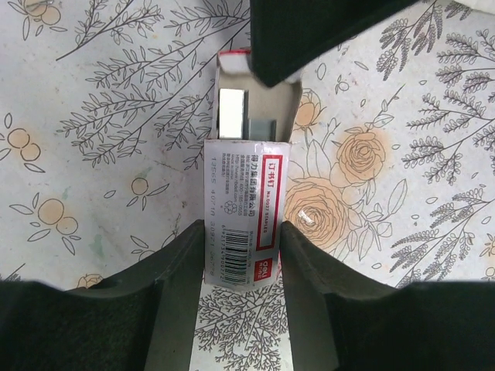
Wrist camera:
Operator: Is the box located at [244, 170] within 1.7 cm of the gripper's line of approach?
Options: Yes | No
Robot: No
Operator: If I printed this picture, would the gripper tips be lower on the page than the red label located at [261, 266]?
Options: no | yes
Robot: no
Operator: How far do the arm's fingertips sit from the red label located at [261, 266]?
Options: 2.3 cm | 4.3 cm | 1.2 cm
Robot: 2.3 cm
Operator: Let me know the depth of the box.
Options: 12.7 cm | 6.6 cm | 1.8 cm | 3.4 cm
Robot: 12.7 cm
